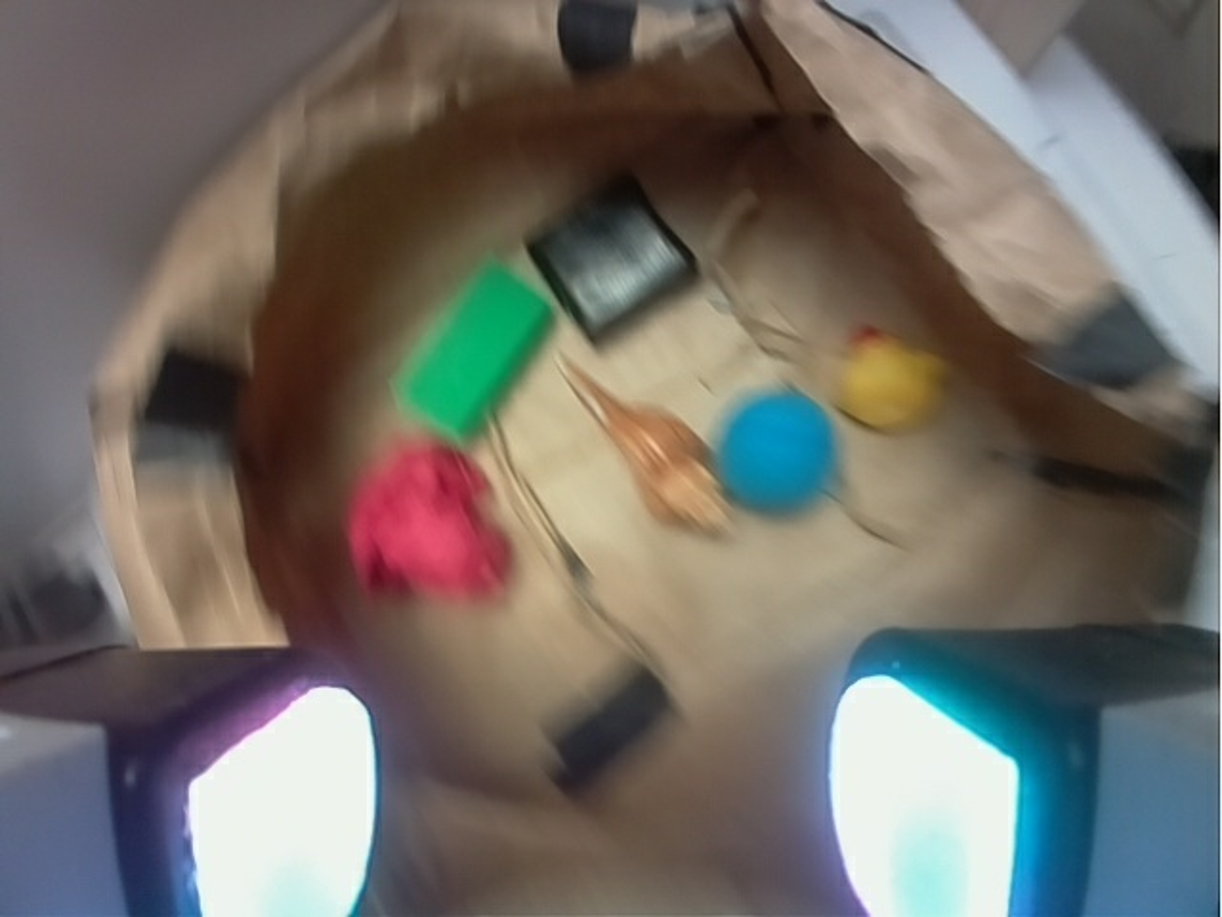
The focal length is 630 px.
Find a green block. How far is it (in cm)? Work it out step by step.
Location: (470, 346)
Edges: (424, 423), (528, 284)
Span in the image = √((528 - 424)² + (423 - 284)²) = 174 px
True span ≈ 6.4 cm
Depth = focal length × true span / span in the image = 630 × 6.4 / 174 = 23.2 cm
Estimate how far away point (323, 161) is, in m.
0.166
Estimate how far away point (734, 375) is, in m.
0.233
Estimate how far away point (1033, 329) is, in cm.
12.6
